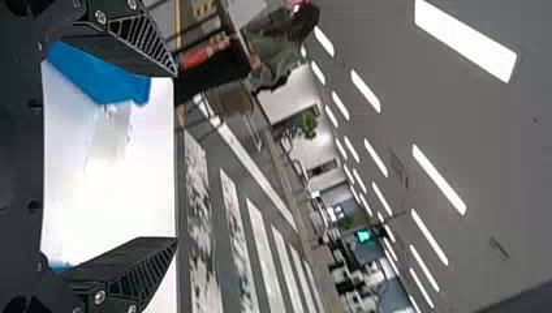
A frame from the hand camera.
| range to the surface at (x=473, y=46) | 92.8 inches |
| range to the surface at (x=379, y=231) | 260.2 inches |
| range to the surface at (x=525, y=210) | 106.6 inches |
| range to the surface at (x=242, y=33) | 78.7 inches |
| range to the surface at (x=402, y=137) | 198.3 inches |
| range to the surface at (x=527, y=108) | 84.0 inches |
